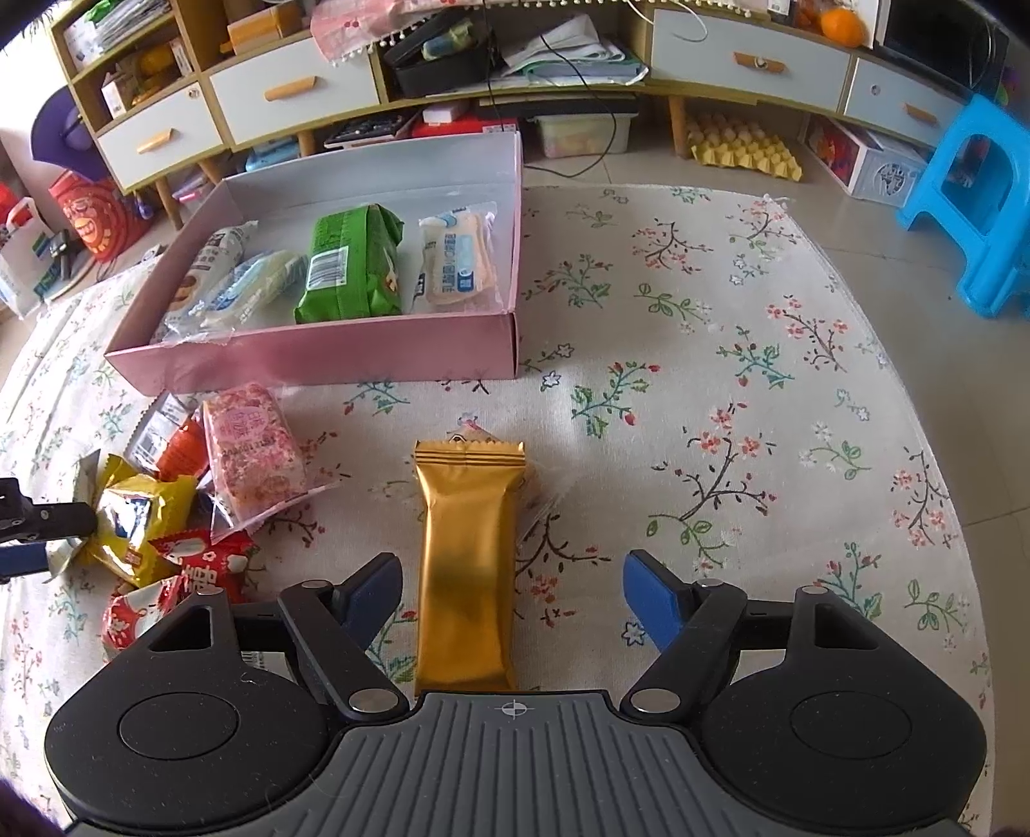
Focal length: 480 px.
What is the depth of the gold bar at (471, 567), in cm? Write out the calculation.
Actual size: about 3.4 cm
Opposite edges: (421, 568), (515, 567)
Size in the image = sqrt((515 - 421)^2 + (568 - 567)^2) = 94 px
Distance = focal length * actual size / size in the image = 480 * 3.4 / 94 = 17.4 cm
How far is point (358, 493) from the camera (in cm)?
20.9
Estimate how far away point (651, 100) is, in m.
0.87
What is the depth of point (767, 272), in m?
0.27
